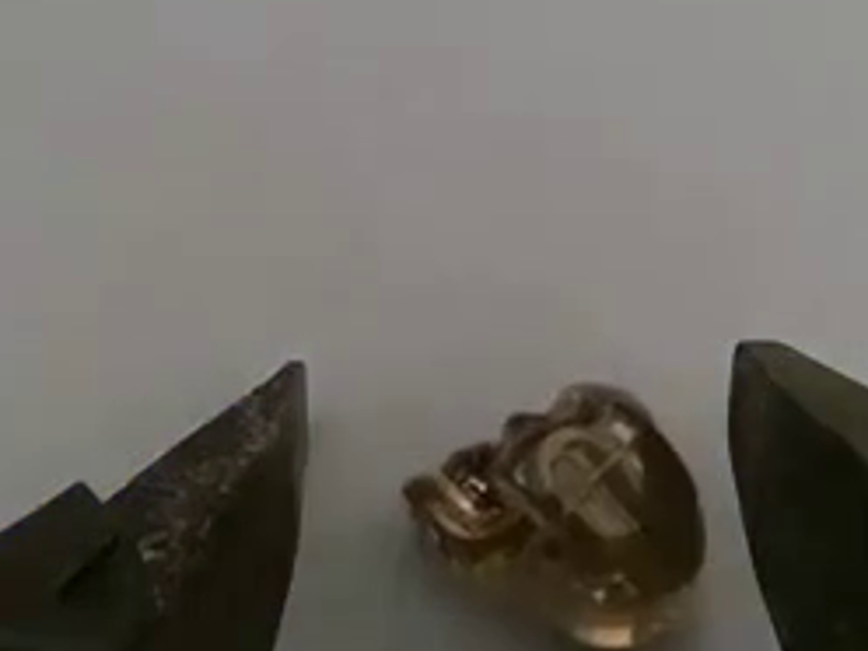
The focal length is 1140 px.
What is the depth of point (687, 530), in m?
0.101
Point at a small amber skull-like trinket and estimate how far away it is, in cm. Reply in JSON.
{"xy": [565, 526], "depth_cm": 9.8}
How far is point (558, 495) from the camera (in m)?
0.099
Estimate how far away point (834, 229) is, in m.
0.135
